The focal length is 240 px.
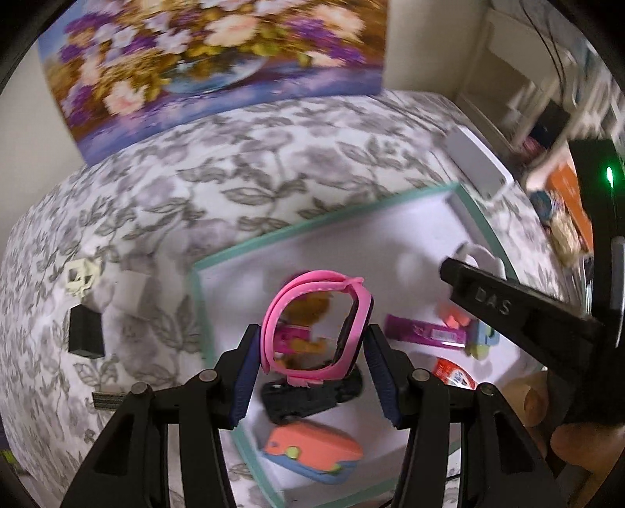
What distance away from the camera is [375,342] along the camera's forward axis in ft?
0.311

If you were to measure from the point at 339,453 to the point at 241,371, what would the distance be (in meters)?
0.120

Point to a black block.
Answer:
(86, 336)

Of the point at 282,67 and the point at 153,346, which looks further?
the point at 282,67

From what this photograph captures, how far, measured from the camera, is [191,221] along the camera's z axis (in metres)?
0.230

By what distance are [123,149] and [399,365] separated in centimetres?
50.0

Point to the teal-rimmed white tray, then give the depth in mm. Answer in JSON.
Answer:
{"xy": [313, 226], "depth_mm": 203}

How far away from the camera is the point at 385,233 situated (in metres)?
0.225

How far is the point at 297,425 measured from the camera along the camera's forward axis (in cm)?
14.8

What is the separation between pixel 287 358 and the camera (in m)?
0.163

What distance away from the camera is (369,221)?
22.7 centimetres

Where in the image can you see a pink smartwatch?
[316, 324]

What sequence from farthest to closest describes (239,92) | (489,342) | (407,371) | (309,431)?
(239,92) → (489,342) → (309,431) → (407,371)

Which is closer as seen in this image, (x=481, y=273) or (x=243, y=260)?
(x=481, y=273)

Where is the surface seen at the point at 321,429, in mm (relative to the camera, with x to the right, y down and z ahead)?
(8, 122, 153)

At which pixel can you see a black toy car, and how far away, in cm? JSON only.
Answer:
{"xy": [309, 398], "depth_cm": 14.9}

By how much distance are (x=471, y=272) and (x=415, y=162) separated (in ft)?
0.774

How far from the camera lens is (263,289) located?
0.204 m

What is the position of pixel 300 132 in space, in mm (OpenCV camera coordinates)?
(-14, -182, 284)

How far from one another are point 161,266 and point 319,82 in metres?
0.353

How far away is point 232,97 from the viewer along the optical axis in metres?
0.296
